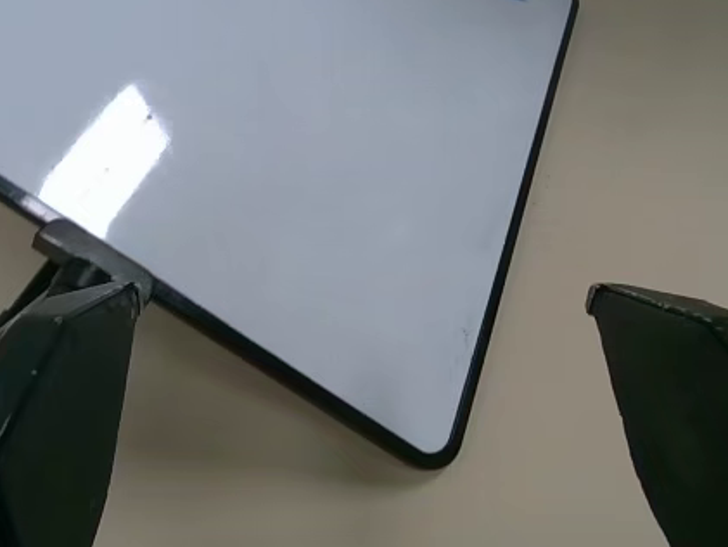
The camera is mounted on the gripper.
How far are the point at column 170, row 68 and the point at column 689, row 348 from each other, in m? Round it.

0.17 m.

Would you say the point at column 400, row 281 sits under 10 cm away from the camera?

No.

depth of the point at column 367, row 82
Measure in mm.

255 mm.

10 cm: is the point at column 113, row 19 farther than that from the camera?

Yes.

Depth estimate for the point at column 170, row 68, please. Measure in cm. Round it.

21 cm.

